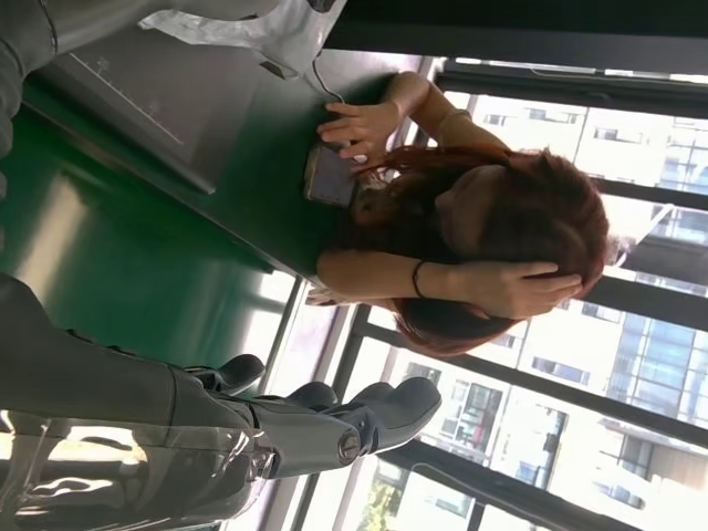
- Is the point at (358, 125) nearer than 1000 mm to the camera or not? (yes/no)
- yes
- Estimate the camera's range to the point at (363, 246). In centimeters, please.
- about 73.9 cm
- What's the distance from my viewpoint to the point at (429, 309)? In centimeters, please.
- about 63.0 cm
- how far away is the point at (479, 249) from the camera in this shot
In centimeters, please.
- about 60.0 cm
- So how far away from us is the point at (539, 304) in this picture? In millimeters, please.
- about 549 mm
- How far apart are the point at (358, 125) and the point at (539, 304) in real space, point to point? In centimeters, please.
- about 32.5 cm
